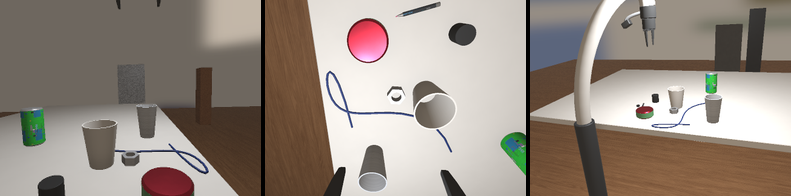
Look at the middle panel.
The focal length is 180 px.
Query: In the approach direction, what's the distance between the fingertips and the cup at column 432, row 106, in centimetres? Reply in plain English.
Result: The gripper's remaining advance to be level with the cup at column 432, row 106 is 29.7 centimetres.
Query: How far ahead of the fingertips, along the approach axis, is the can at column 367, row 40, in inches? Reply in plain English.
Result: The can at column 367, row 40 lies ahead of the gripper tips, along the gripper axis, by 11.5 inches.
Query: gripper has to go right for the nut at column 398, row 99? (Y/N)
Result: Y.
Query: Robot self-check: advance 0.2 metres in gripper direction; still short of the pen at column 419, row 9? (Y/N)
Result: Y.
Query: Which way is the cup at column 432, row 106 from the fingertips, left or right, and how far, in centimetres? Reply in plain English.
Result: Lining my fingers up with the cup at column 432, row 106 takes a sideways move of 11.8 centimetres to the right.
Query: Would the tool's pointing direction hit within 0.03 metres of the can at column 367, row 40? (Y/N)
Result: N.
